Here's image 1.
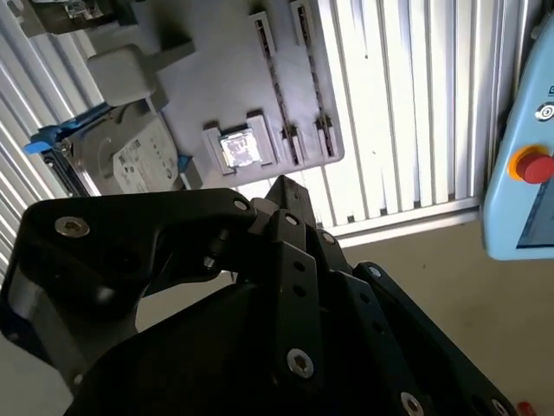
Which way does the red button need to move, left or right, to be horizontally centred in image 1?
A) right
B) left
B
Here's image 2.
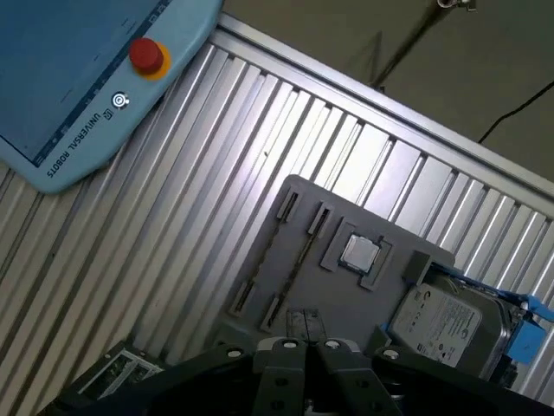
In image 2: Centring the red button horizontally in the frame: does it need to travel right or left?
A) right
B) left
A
